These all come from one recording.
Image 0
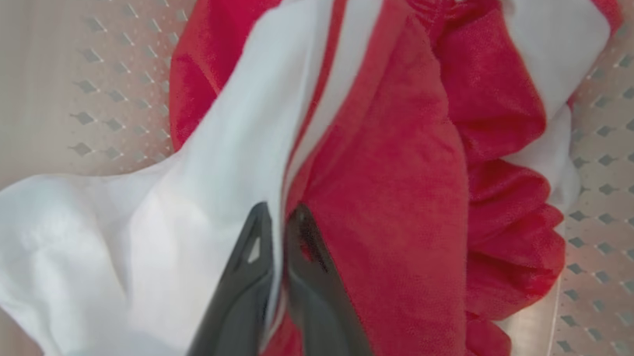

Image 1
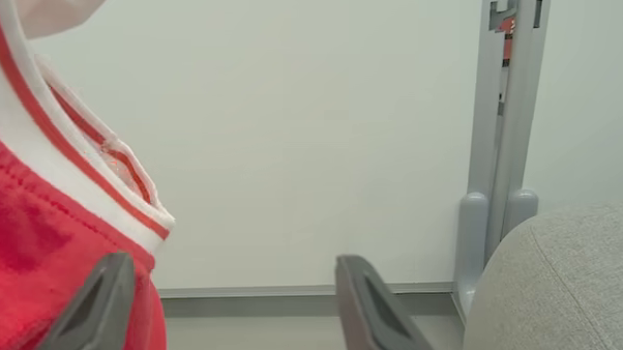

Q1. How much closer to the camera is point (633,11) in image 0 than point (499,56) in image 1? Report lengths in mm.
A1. 576 mm

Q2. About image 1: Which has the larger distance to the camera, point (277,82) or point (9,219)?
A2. Point (277,82)

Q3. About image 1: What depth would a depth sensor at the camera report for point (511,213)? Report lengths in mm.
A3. About 800 mm

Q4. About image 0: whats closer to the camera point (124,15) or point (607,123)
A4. Point (124,15)

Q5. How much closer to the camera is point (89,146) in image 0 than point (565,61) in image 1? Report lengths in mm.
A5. 596 mm

